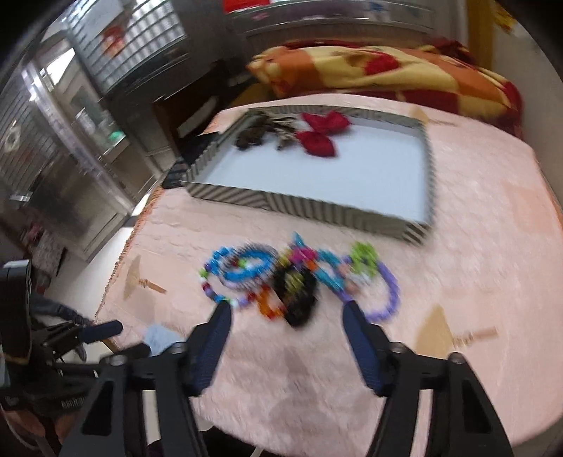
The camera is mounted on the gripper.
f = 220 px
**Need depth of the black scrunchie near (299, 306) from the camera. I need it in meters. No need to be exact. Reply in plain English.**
The camera sees the black scrunchie near (299, 306) at a depth of 0.18 meters.

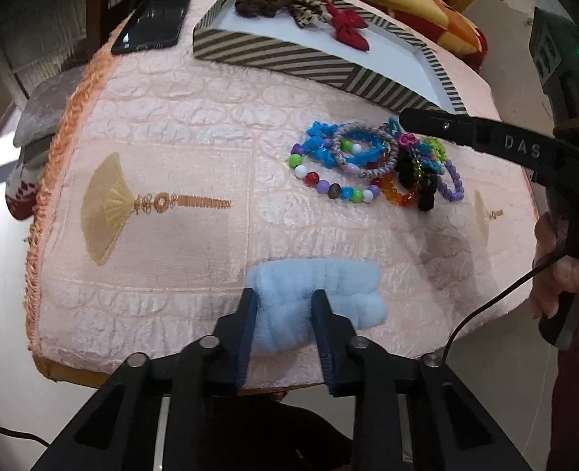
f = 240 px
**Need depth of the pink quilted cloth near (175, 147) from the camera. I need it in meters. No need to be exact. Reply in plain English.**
The camera sees the pink quilted cloth near (175, 147) at a depth of 0.14 meters.

